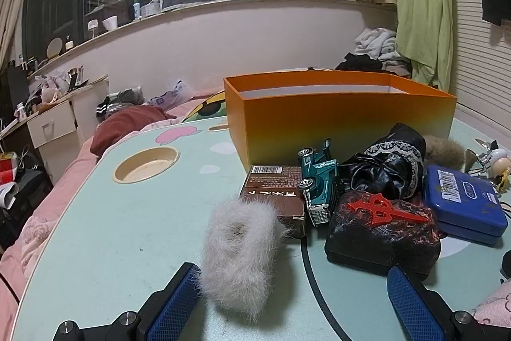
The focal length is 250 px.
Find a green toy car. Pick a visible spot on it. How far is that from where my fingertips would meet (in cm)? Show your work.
Where the fingertips would meet: pixel (292, 263), depth ≈ 13.1 cm
Green toy car: pixel (319, 181), depth ≈ 14.7 cm
Forward = object depth - fingertip depth = 14.7 - 13.1 = 1.6 cm
Right of the fingertips ≈ 1.7 cm
Down from the fingertips ≈ -4.6 cm
Straight-line distance = √(forward² + right² + down²) = √(1.6² + 1.7² + (-4.6)²) = 5.2 cm
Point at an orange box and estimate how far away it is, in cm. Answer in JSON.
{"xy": [343, 113], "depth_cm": 18.4}
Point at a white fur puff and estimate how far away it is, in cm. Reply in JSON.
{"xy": [239, 251], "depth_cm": 10.1}
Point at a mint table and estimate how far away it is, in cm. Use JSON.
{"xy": [95, 235], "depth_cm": 14.3}
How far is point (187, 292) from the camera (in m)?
0.10
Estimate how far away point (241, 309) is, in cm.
9.8
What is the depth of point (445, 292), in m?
0.11
